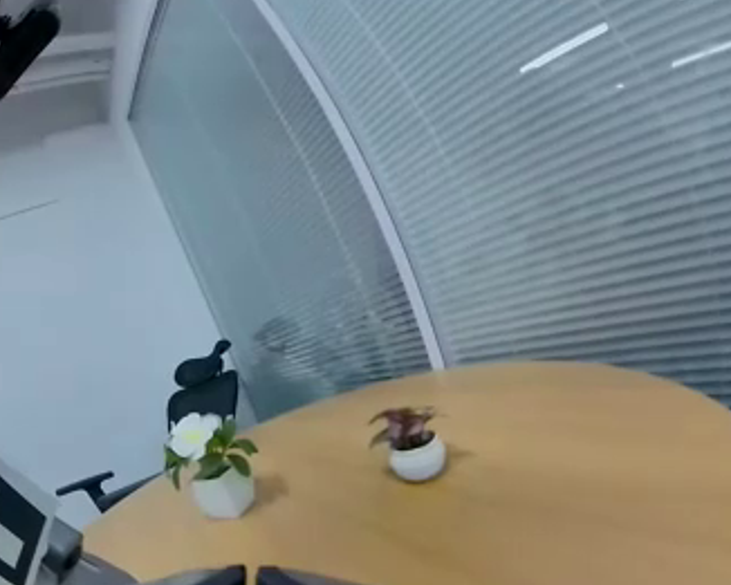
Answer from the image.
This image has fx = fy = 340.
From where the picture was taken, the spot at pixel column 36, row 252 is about 48 in away.
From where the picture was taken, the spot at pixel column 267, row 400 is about 57 in away.
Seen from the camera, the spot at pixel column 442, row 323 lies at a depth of 32 in.
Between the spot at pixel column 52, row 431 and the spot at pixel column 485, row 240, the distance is 70 in.
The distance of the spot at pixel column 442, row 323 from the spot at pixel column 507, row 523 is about 23 in.
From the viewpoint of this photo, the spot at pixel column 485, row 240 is 28 in away.
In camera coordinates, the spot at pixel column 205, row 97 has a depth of 45 in.
